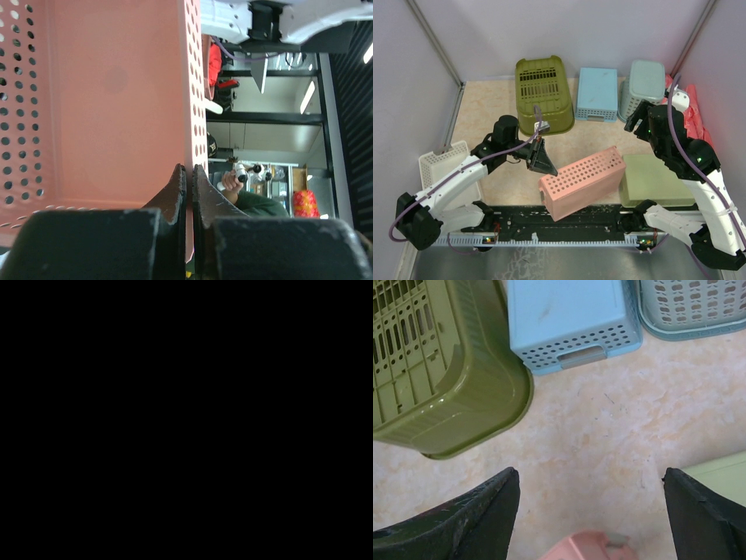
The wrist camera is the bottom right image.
Along the direction of approach, how far does the olive tub at x=422, y=354 lie ahead of the tips? Roughly is fine.
Answer: 309 mm.
Left of the end effector or right of it, where's the olive tub at x=422, y=354?
Answer: Left.
